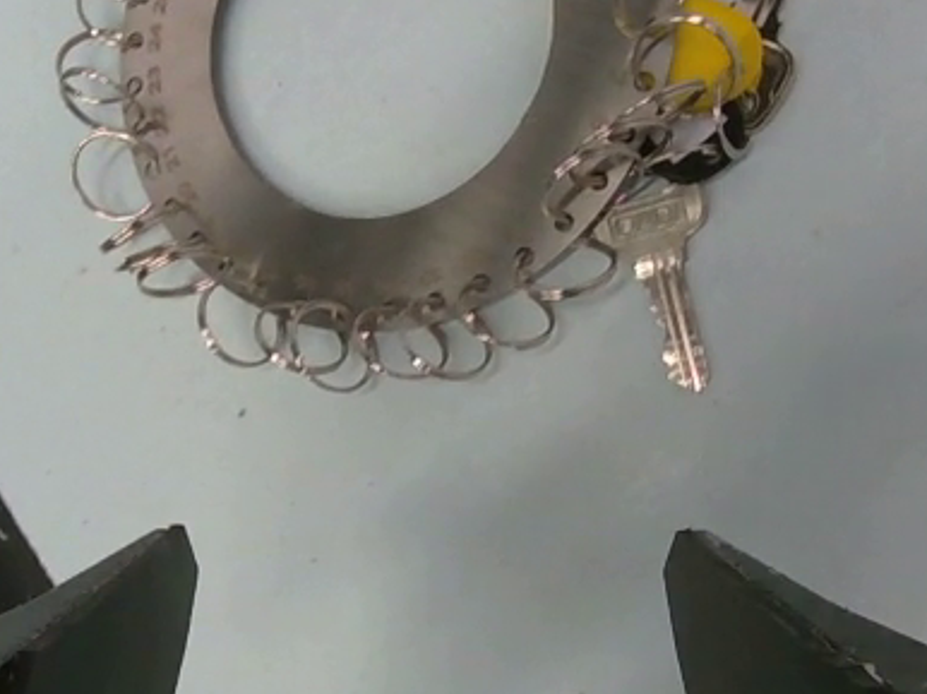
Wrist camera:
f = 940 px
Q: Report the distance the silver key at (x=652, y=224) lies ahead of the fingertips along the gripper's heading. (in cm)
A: 8.8 centimeters
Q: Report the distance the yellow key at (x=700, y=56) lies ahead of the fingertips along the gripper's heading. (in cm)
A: 10.8 centimeters
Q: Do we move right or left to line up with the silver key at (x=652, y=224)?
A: Right
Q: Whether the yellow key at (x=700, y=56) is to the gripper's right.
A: Yes
